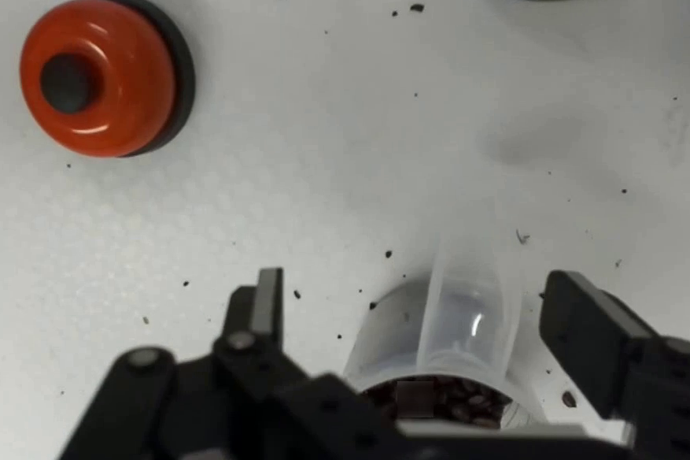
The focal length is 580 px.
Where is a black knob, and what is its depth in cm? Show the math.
Pixel: (68, 83)
Endpoints: (68, 53), (68, 113)
Span in the image = 113 - 53 = 60 px
Real span ≈ 2.2 cm
Distance from the camera = focal length × real span / span in the image = 580 × 2.2 / 60 = 21.3 cm
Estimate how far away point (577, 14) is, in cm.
22.1
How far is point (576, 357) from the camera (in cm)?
14.7
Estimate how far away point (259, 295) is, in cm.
14.2
